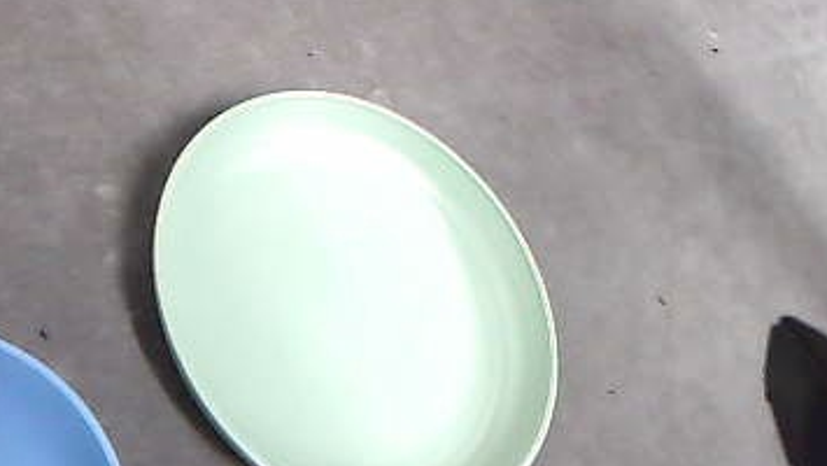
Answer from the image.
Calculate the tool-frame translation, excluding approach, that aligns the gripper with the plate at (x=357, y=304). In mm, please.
Left 11 mm and down 179 mm.
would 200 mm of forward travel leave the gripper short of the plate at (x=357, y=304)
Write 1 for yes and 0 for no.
1
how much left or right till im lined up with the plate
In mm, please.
Left 11 mm.
